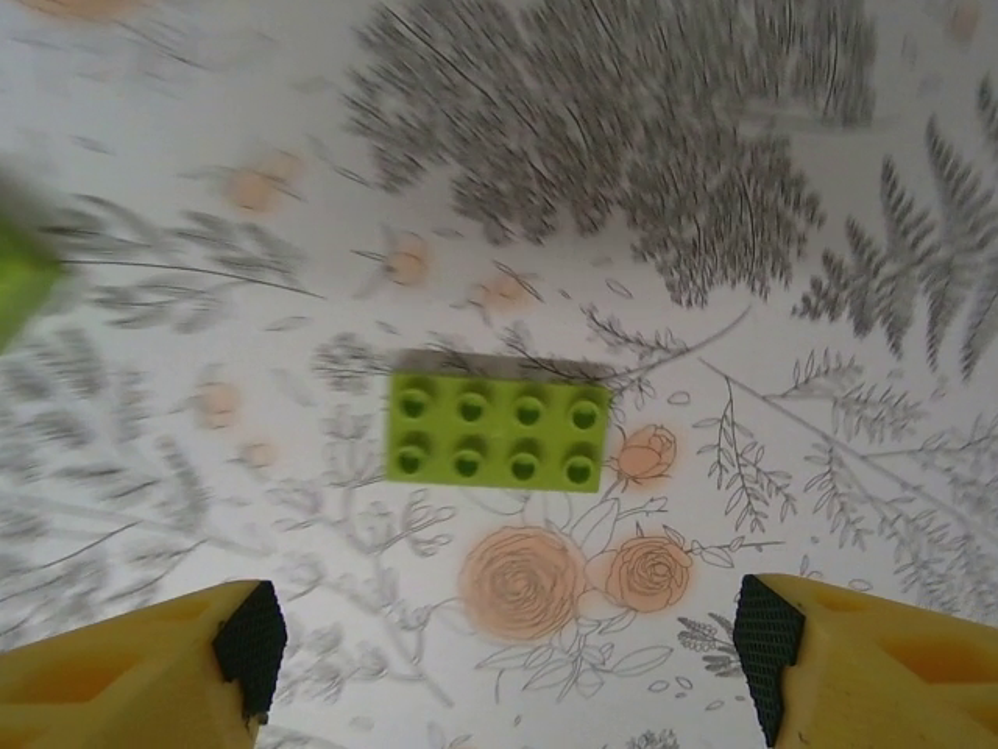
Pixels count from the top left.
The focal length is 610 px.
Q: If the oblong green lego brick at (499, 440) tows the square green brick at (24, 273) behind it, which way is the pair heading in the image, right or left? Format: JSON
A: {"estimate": "right"}
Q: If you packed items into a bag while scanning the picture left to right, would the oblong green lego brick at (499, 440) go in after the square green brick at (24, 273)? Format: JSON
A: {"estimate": "yes"}
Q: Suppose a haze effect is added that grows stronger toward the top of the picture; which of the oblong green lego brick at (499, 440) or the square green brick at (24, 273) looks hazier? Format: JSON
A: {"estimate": "the square green brick"}
